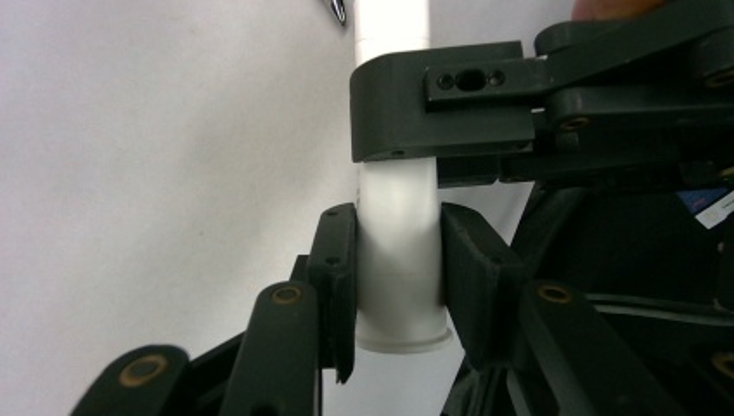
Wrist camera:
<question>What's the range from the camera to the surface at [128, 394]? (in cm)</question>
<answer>Approximately 4.9 cm.</answer>
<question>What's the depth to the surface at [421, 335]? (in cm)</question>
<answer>Approximately 8.0 cm.</answer>
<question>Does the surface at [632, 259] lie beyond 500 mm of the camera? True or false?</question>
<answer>False.</answer>
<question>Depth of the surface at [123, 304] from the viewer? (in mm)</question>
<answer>Approximately 162 mm.</answer>
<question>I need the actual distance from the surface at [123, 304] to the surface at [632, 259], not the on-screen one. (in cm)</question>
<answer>Approximately 30.0 cm.</answer>
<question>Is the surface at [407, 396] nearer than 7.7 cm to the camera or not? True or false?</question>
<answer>False.</answer>
